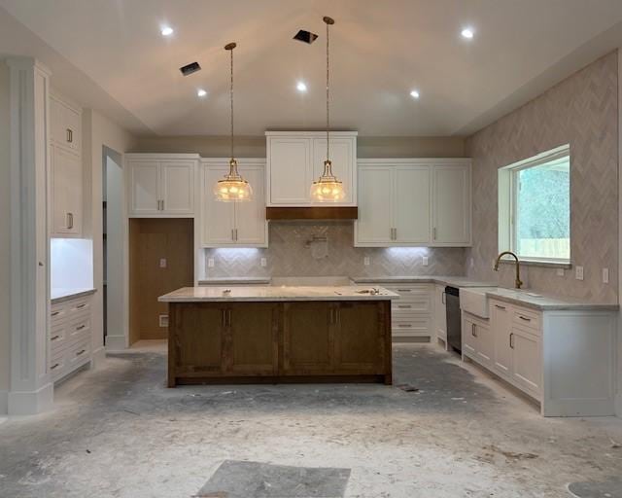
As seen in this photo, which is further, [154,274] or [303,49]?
[154,274]

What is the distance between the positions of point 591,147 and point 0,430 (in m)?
5.10

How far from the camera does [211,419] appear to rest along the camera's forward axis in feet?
12.9

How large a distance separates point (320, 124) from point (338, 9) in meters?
2.13

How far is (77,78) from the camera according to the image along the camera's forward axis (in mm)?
4570

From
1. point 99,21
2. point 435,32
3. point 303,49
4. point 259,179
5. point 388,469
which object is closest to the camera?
point 388,469

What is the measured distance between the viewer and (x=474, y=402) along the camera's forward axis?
4379 millimetres

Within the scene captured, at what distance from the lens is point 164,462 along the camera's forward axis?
3.16 m

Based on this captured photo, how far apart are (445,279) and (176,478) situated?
4.64 m

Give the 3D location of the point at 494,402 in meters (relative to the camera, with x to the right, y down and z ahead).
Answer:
(1.57, 1.31, 4.38)

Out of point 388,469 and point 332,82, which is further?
point 332,82

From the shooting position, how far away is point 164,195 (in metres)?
6.83

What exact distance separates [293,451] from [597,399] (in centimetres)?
243

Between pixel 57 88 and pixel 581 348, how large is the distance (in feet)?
16.9

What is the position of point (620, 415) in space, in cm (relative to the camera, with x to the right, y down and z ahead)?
(234, 126, 387)

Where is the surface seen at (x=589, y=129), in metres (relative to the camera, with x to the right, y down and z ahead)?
(2.32, -0.99, 4.26)

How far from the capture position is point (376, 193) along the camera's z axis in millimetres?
7090

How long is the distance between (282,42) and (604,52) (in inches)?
125

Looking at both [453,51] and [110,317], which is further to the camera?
[110,317]

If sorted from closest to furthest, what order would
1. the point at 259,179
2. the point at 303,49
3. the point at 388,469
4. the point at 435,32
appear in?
the point at 388,469, the point at 435,32, the point at 303,49, the point at 259,179

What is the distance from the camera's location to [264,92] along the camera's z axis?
6465 mm

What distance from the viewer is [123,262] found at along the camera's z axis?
658 cm

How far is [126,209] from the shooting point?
671 cm
